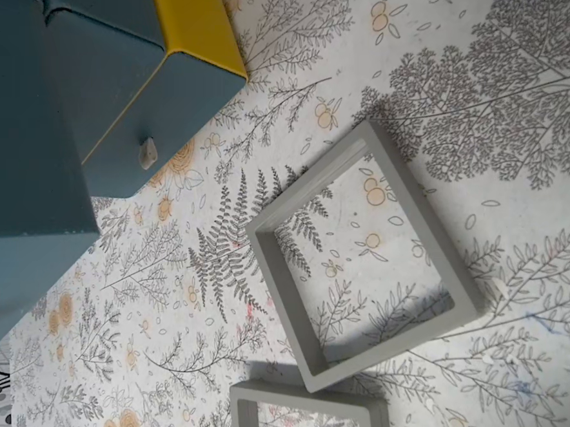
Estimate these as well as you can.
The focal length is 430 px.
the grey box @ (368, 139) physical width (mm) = 110
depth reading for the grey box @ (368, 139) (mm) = 237
